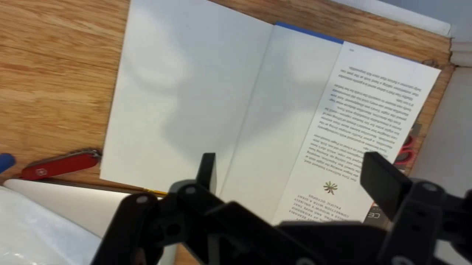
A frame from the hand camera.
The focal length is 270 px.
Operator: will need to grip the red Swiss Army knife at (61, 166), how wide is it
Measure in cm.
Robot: Looks like 2.4 centimeters.
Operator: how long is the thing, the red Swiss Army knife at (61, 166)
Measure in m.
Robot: 0.107 meters or so.
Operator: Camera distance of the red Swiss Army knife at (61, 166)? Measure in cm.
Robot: Somewhere near 33.2 centimeters.
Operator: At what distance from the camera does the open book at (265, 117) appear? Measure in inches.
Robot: Close to 13.3 inches.
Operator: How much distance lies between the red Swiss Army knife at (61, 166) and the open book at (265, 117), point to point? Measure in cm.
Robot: Roughly 25.8 centimeters.
